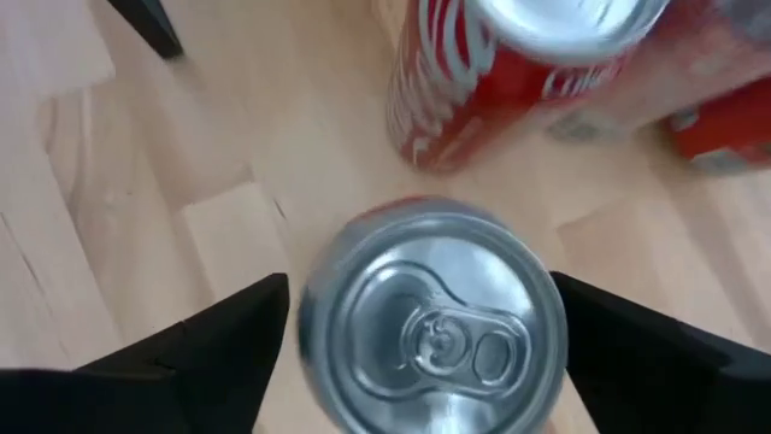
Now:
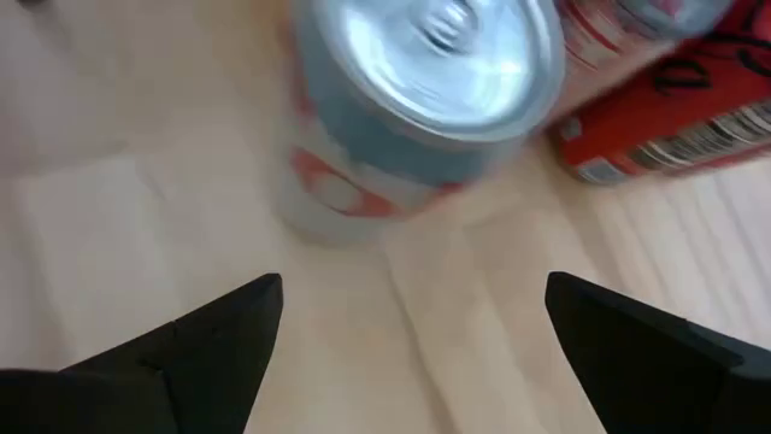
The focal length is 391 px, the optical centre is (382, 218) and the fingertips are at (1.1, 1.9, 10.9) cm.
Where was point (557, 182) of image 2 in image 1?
[666, 174]
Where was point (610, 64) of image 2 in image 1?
[732, 72]
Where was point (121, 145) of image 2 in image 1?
[247, 172]
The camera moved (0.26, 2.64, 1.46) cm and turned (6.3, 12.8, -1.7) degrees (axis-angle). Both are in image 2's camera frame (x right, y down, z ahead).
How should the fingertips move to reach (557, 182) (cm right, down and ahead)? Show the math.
Match in image 1: (666, 174)
Lens distortion: small
Without the rotation = (666, 174) rotated by (-6.3, -12.8, 1.7) degrees = (549, 226)
Disparity in y = 226 − 182 = 44 px
Pixels from centre = 226 − 218 = 8 px
Depth = (focal length × move down − pixels from centre × move ahead) ÷ disparity = (391 × 2.64 − 8 × 1.46) ÷ 44 = (1032.24 − 11.68) ÷ 44 = 1020.56 ÷ 44 = 23.2 cm
Right of the camera = (x − centre x) × depth ÷ focal length = (557 − 382) × 23.2 ÷ 391 = 10.4 cm
Down from the camera = (y − centre y) × depth ÷ focal length = (182 − 218) × 23.2 ÷ 391 = -2.1 cm
Offset = (right, down, depth) − fingertips = (10.4, -2.1, 23.2) − (1.1, 1.9, 10.9) = (9.3, -4.0, 12.3) cm
Between the fingers? no
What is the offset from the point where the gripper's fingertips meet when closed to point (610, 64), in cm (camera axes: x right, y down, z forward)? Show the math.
Match in image 1: (732, 72)
Lens distortion: small
Without the rotation = (732, 72) rotated by (-6.3, -12.8, 1.7) degrees = (595, 144)
Disparity in y = 144 − 64 = 80 px
Pixels from centre = 144 − 218 = -74 px
Depth = (focal length × move down − pixels from centre × move ahead) ÷ disparity = (391 × 2.64 − (-74) × 1.46) ÷ 80 = (1032.24 − (-108.04)) ÷ 80 = 1140.28 ÷ 80 = 14.3 cm
Right of the camera ≈ 8.5 cm
Down from the camera ≈ -5.7 cm
Offset = (right, down, depth) − fingertips = (8.5, -5.7, 14.3) − (1.1, 1.9, 10.9) = (7.4, -7.6, 3.4) cm
Between the fingers? no
